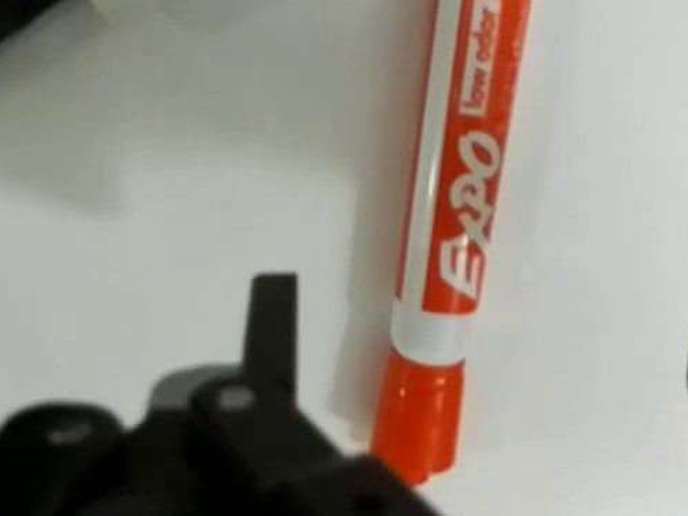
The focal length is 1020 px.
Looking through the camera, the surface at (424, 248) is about 20.6 cm away.
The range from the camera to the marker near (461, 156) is 20.0 cm.
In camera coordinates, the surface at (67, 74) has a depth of 19.5 cm.
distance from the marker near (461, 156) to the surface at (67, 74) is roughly 7.8 cm
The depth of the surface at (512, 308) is 22.0 cm.
